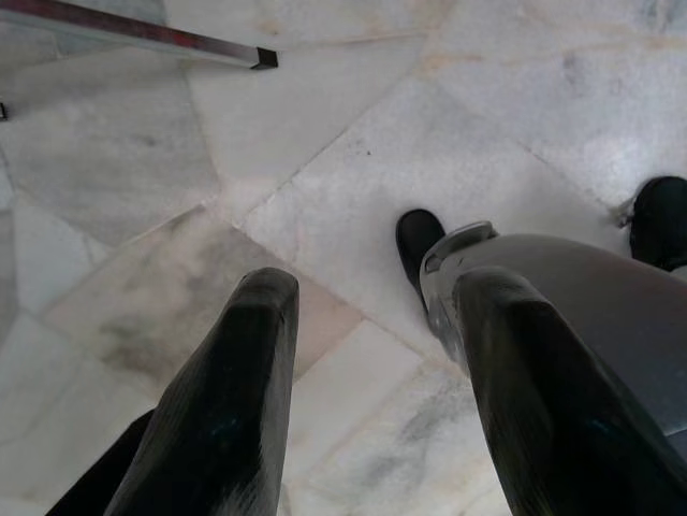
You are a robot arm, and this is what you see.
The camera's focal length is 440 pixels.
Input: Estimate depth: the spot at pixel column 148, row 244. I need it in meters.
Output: 0.651 m from the camera.
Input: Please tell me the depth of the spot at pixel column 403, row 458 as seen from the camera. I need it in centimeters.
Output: Roughly 67.5 cm.
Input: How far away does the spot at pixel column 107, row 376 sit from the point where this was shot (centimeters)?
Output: Approximately 69.5 cm.
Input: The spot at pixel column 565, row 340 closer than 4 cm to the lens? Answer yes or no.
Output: no
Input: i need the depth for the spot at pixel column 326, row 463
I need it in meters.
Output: I'd estimate 0.687 m.
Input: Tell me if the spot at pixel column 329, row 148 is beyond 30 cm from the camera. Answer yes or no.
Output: yes
